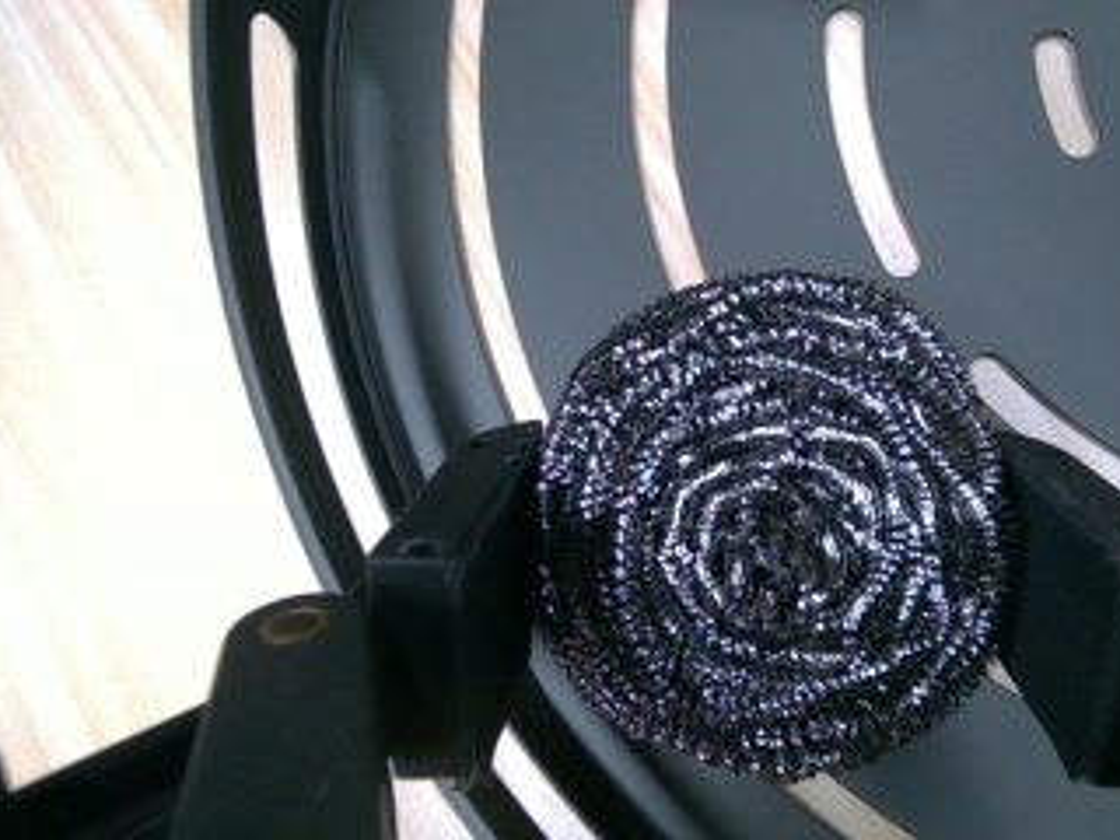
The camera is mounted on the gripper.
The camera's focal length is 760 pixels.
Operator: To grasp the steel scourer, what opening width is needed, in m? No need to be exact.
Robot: 0.04 meters.
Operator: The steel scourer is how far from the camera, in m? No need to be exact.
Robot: 0.07 meters.
